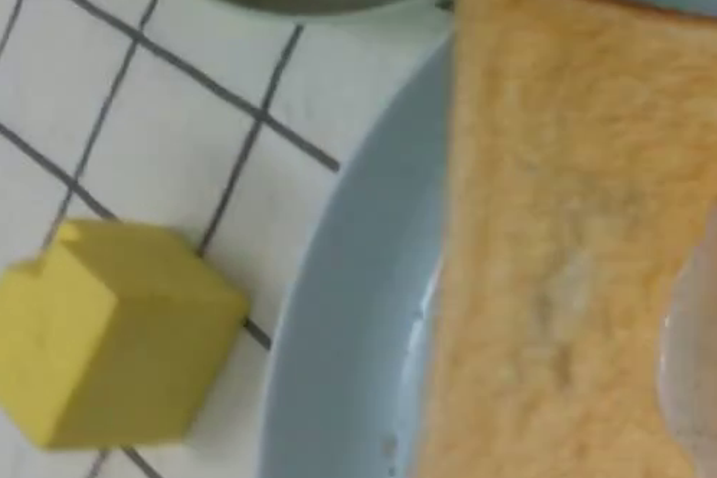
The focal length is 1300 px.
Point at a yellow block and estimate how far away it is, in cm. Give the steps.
Location: (108, 324)
Edge pixels: (44, 448), (159, 229)
Apparent size = √((159 - 44)² + (448 - 229)²) = 247 px
Real size ≈ 5.1 cm
Distance = focal length · real size / apparent size = 1300 · 5.1 / 247 = 26.8 cm
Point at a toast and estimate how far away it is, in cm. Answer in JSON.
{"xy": [621, 98], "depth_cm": 19.2}
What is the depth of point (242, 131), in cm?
28.8
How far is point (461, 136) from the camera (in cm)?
21.1
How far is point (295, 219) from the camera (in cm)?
27.3
